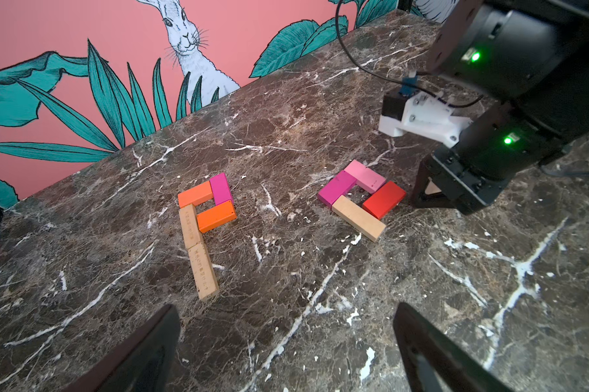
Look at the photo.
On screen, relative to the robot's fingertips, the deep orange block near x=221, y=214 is higher.
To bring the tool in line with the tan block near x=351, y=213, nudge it right.
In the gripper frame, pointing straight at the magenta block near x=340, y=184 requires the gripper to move down.
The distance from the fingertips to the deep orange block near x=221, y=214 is 28.1 cm.
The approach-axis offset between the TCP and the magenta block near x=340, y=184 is 25.6 cm.
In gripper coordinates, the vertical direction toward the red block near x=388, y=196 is down.
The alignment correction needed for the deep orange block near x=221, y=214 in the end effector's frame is 10.2 cm left and 10.6 cm down.
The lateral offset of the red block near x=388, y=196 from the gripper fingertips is 15.6 cm right.
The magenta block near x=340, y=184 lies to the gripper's right.
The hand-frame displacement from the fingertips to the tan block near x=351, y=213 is 9.9 cm right, 8.6 cm down and 21.2 cm forward.
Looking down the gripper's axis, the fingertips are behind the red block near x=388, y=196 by 22.6 cm.
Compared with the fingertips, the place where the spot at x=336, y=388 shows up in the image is lower.
